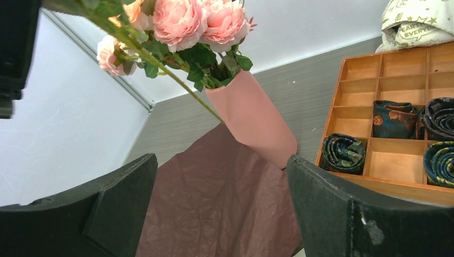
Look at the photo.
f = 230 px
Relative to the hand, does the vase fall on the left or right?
right
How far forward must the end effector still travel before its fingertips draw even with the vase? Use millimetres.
216
